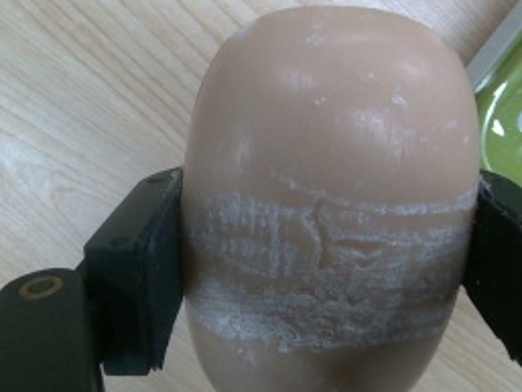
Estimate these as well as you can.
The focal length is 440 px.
Question: Is the beige oval soap bar near <327, 216> at less than 0.03 m from the camera? Reply YES or NO.
Answer: NO.

Question: Relative to the camera, is point <515, 96> farther off than point <508, 280>? Reply YES or NO.
Answer: YES.

Question: Point <238, 340> is how far from the beige oval soap bar near <327, 216>?
Answer: 0.029 m.

Question: How far from the camera would you say point <295, 362> is?
Answer: 0.078 m.

Question: Give the 3D distance separating point <295, 362> and point <388, 205>.
Answer: 0.033 m.

Question: From point <508, 280>, how far is point <133, 275>?
Answer: 0.062 m.

Question: How much distance separates the camera from point <317, 86>?
Answer: 0.060 m.

Question: please estimate depth for point <238, 340>
Answer: 0.078 m.

